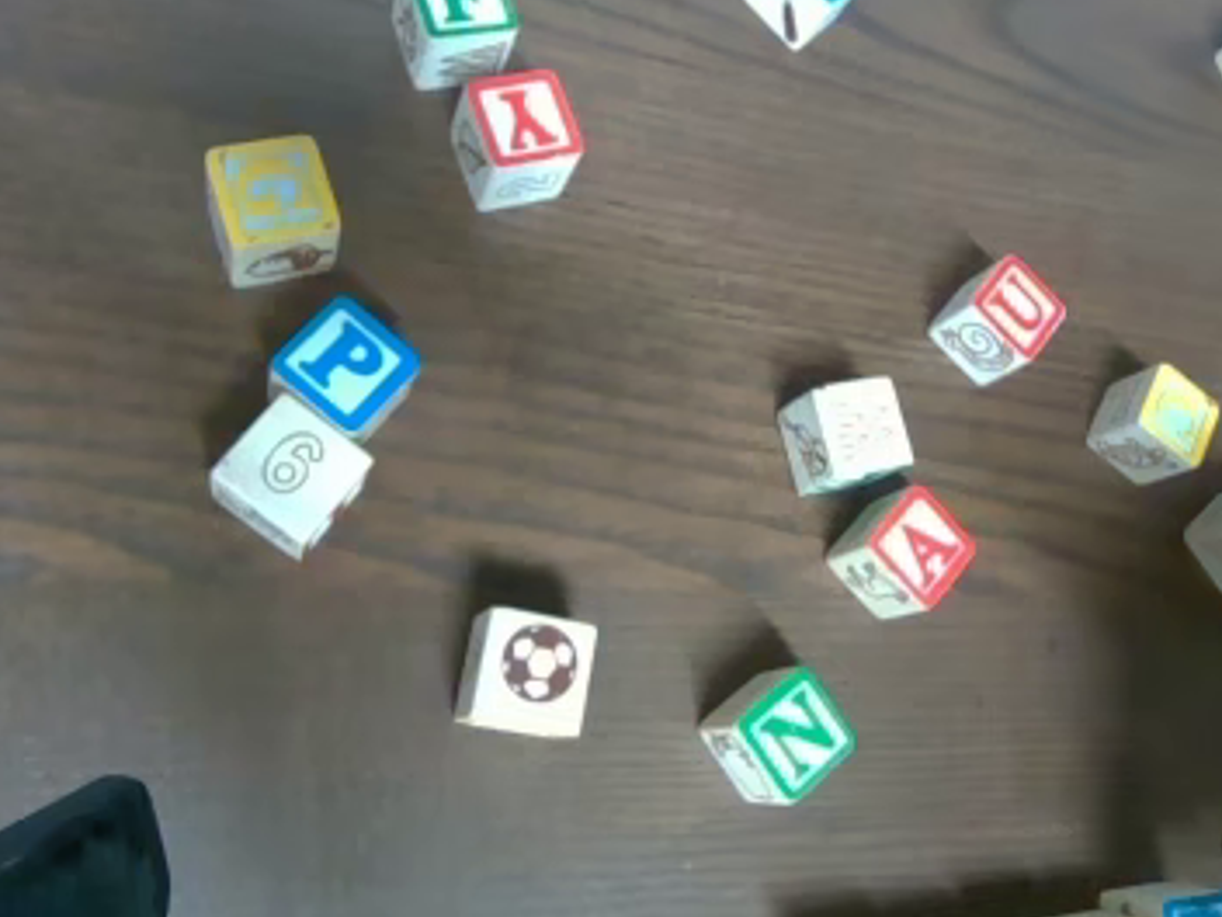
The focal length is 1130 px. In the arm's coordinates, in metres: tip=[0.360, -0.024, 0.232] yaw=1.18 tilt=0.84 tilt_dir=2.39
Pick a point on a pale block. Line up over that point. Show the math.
Pale block: at (532, 651)
Going straight down, the gripper lands at: (368, 821)
Gap right in the picture ≈ 0.036 m
Gap up in the picture ≈ 0.044 m
Picture right, in the arm's axes = (cos(yaw), sin(yaw)) = (cos(1.18), sin(1.18)) = (0.381, 0.925)
Picture up, in the arm's axes = (-sin(yaw), cos(yaw)) = (-0.925, 0.381)
Move = gap right · picture right + gap up · picture up = 0.036 · (0.381, 0.925) + 0.044 · (-0.925, 0.381) = (-0.027, 0.050) m
Target = tip + move = (0.360, -0.024) + (-0.027, 0.050) = (0.333, 0.026) m
Distance to move = √((-0.027)² + 0.050²) = 0.057 m
Already lined up (within 0.02 m)? 0.057 ≥ 0.02, so no
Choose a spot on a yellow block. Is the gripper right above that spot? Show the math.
Yellow block: at (269, 189)
Going straight down, the gripper lands at: (368, 821)
Gap right in the picture ≈ -0.047 m
Gap up in the picture ≈ 0.166 m
Picture right, in the arm's axes = (cos(yaw), sin(yaw)) = (cos(1.18), sin(1.18)) = (0.381, 0.925)
Picture up, in the arm's axes = (-sin(yaw), cos(yaw)) = (-0.925, 0.381)
Move = gap right · picture right + gap up · picture up = -0.047 · (0.381, 0.925) + 0.166 · (-0.925, 0.381) = (-0.171, 0.020) m
Target = tip + move = (0.360, -0.024) + (-0.171, 0.020) = (0.189, -0.004) m
Distance to move = √((-0.171)² + 0.020²) = 0.172 m
Lined up (within 0.02 m)? 0.172 ≥ 0.02, so no
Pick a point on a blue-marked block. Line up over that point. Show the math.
Blue-marked block: at (348, 369)
Going straight down, the gripper lands at: (368, 821)
Gap right in the picture ≈ -0.020 m
Gap up in the picture ≈ 0.116 m
Picture right, in the arm's axes = (cos(yaw), sin(yaw)) = (cos(1.18), sin(1.18)) = (0.381, 0.925)
Picture up, in the arm's axes = (-sin(yaw), cos(yaw)) = (-0.925, 0.381)
Move = gap right · picture right + gap up · picture up = -0.020 · (0.381, 0.925) + 0.116 · (-0.925, 0.381) = (-0.115, 0.026) m
Target = tip + move = (0.360, -0.024) + (-0.115, 0.026) = (0.245, 0.002) m
Distance to move = √((-0.115)² + 0.026²) = 0.118 m
Already lined up (within 0.02 m)? 0.118 ≥ 0.02, so no
